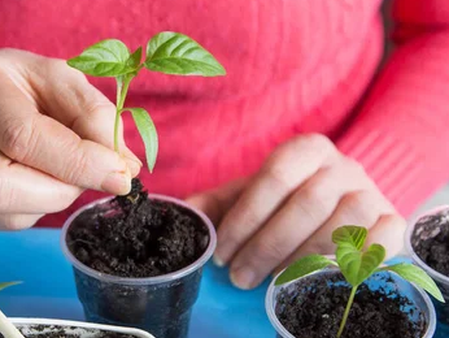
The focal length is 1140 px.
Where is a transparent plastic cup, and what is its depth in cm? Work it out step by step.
Position in the image: (143, 291)
Opposite edges: (61, 248), (191, 310)
Size in the image = sqrt((191 - 61)^2 + (310 - 248)^2) = 144 px
Actual size: about 6.9 cm
Distance = focal length * actual size / size in the image = 1140 * 6.9 / 144 = 54.6 cm
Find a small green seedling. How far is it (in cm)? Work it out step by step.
Position in the image: (357, 267)
Opposite edges: (286, 268), (432, 280)
Size in the image = sqrt((432 - 286)^2 + (280 - 268)^2) = 146 px
Actual size: about 6.3 cm
Distance = focal length * actual size / size in the image = 1140 * 6.3 / 146 = 49.2 cm
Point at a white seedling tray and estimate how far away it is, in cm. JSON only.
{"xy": [26, 329], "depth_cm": 52.5}
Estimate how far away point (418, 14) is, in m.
0.712
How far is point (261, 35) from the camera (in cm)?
66.9
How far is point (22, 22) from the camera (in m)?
0.678
